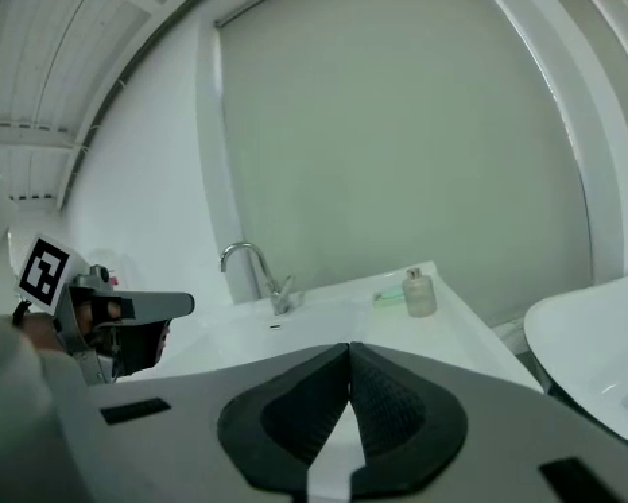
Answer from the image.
How far is it from the surface at (167, 219) over to the bottle seen at (421, 293)? Round it.
1.15 metres

Depth reading at the surface at (167, 219)? Round it.
0.95 metres

Checking: how far is the bottle seen at (421, 293) from my camera right now? Round it.
0.40 metres

Camera-to-surface at (471, 212) range? Round it.
0.63 metres

